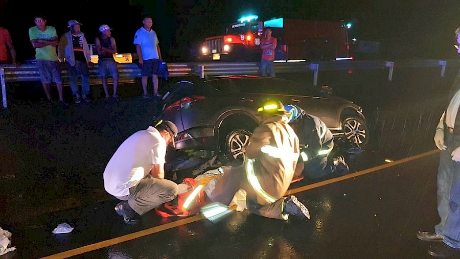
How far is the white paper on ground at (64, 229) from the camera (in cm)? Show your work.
Edges: (51, 231), (73, 229)
True span ~ 23.7 cm
Span in pixels = sqrt((73 - 51)**2 + (231 - 229)**2) = 22 px
Focal length ~ 380 px
Depth = focal length * true span / span in pixels = 380 * 23.7 / 22 = 409.4 cm
